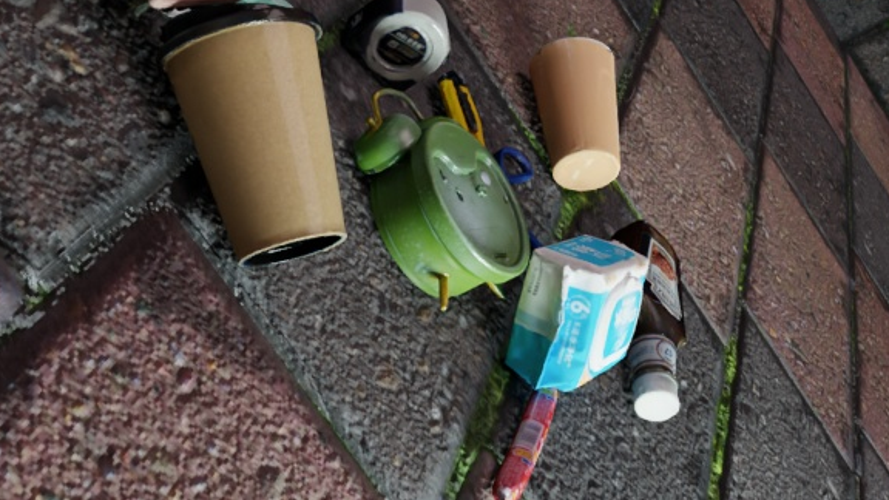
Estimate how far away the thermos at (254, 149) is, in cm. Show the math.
Edges: (235, 4), (271, 263)
Actual span across the view ≈ 14.4 cm
Span in the image = √((271 − 235)² + (263 − 4)²) = 261 px
Focal length ≈ 1420 px
Distance from the camera = focal length × actual span / span in the image = 1420 × 14.4 / 261 = 78.3 cm
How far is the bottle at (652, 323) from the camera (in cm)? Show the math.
Edges: (641, 221), (661, 423)
Actual span across the view ≈ 17.1 cm
Span in the image = √((661 − 641)² + (423 − 221)²) = 203 px
Distance from the camera = focal length × actual span / span in the image = 1420 × 17.1 / 203 = 119.6 cm
